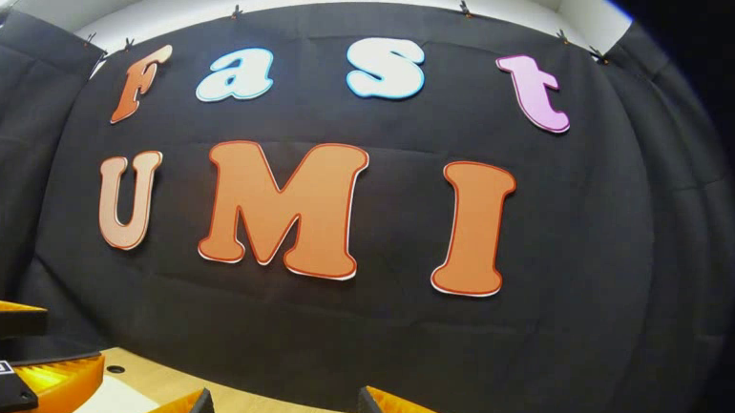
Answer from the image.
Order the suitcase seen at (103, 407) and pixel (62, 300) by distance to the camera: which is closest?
The suitcase seen at (103, 407)
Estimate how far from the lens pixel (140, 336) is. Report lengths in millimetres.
About 603 mm
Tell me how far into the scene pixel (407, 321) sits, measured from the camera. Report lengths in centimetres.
About 60 cm
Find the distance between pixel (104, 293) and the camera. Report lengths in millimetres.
About 612 mm
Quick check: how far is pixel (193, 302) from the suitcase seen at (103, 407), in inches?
About 15 in
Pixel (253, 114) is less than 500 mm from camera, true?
No
